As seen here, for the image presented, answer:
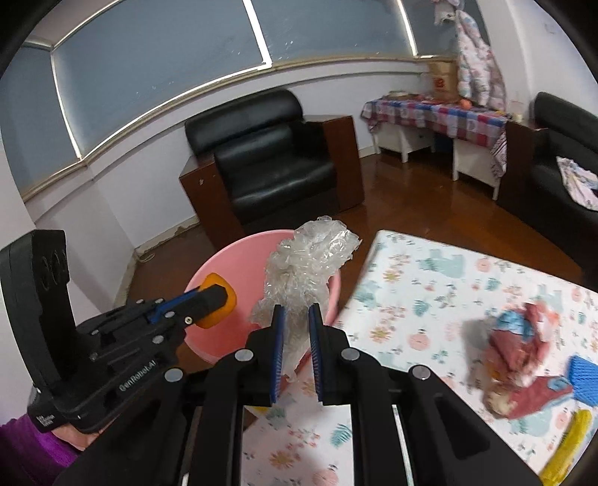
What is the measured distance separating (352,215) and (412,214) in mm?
351

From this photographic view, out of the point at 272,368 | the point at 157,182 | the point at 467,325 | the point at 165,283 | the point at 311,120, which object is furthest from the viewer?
the point at 157,182

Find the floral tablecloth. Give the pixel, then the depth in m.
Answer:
[430,284], 0.255 m

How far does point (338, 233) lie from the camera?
5.58 inches

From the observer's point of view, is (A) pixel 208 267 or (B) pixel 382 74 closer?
(A) pixel 208 267

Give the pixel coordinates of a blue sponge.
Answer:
[585,378]

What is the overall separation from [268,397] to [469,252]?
318mm

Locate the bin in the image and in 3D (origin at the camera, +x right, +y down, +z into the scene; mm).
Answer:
(239, 262), at (-100, 13, 387)

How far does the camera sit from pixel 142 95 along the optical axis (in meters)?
1.048

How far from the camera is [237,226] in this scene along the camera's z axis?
3.647 feet

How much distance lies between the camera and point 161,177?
1.438 metres

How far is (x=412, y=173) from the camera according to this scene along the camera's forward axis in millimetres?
1526

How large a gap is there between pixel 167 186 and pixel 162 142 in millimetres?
344

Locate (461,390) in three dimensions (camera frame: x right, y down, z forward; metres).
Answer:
(0.160, 0.133, 0.153)

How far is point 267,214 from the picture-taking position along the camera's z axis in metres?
1.126

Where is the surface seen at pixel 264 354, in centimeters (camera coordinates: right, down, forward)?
(-1.3, 3.8, 8.2)

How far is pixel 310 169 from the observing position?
1.105 m

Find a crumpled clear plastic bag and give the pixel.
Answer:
[307, 262]

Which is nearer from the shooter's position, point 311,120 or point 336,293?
point 336,293

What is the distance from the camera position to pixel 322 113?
1622 mm

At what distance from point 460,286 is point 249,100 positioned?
1.604 meters
